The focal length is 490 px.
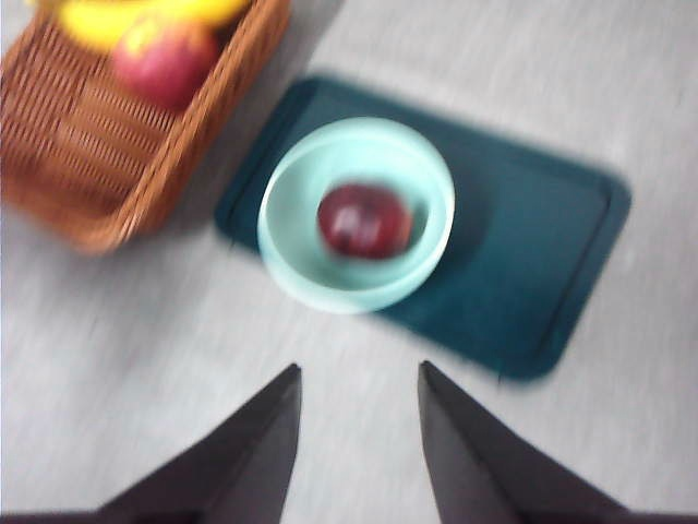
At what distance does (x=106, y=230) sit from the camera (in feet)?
1.082

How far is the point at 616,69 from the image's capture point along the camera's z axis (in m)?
0.357

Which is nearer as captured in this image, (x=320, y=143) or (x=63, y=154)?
(x=320, y=143)

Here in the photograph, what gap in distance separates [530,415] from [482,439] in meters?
0.246

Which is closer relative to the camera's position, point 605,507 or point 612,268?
point 605,507

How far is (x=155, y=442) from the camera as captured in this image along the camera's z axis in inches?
13.59

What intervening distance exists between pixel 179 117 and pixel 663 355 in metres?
0.394

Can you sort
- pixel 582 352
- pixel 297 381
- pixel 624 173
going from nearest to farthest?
pixel 297 381
pixel 582 352
pixel 624 173

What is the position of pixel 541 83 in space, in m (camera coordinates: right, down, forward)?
(0.136, -0.131, 0.365)

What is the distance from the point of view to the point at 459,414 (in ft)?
0.305

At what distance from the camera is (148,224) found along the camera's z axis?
14.58 inches

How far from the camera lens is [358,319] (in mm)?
343

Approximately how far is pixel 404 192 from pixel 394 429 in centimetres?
15.8

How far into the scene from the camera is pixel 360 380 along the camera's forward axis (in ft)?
1.084

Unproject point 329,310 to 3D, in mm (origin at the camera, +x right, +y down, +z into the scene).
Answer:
(-20, 36, 349)

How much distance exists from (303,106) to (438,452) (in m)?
0.344

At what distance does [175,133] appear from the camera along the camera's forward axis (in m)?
0.342

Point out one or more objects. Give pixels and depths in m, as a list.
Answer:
- plum [364,221]: 0.295 m
- bowl [286,246]: 0.322 m
